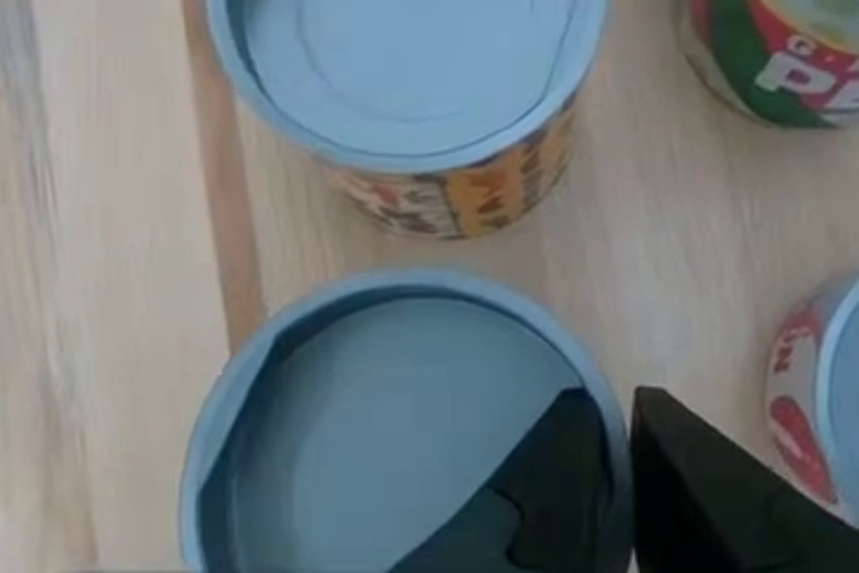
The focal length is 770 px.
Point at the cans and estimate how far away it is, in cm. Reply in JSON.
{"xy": [402, 8], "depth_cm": 13.0}
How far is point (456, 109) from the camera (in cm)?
12.7
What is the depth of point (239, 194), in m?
0.22
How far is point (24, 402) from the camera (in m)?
0.21
